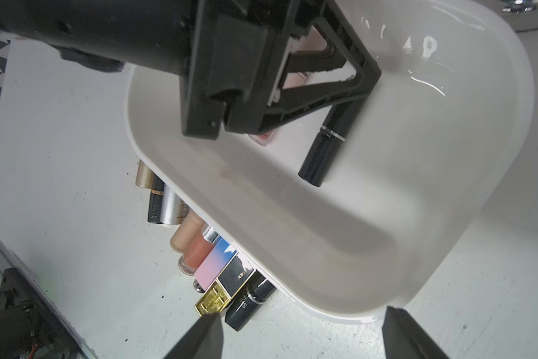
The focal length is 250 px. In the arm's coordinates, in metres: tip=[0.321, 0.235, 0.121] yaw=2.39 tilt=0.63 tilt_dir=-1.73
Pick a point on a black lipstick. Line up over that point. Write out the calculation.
Black lipstick: pixel (327, 144)
Where the gripper would land: (345, 258)
Gap right in the image ≈ -0.011 m
Gap up in the image ≈ 0.080 m
Image right, in the arm's axes = (cos(yaw), sin(yaw)) = (cos(2.39), sin(2.39)) = (-0.731, 0.683)
Image up, in the arm's axes = (-sin(yaw), cos(yaw)) = (-0.683, -0.731)
Move = gap right × image right + gap up × image up = -0.011 × (-0.731, 0.683) + 0.080 × (-0.683, -0.731) = (-0.047, -0.066) m
New position = tip + move = (0.321, 0.235) + (-0.047, -0.066) = (0.274, 0.169) m
Length of the move = √((-0.047)² + (-0.066)²) = 0.081 m
Lined up already (within 0.02 m)? 0.081 ≥ 0.02, so no
